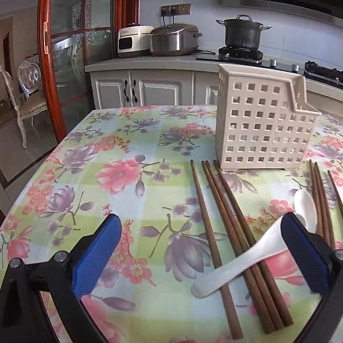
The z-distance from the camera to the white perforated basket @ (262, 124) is 22.9 centimetres.
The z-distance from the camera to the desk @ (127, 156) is 33.5 centimetres.
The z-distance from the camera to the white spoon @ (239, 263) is 15.4 centimetres.
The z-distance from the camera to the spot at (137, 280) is 16.7 centimetres.
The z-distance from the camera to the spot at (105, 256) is 9.6 centimetres.
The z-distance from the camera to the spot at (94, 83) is 112.4 centimetres.
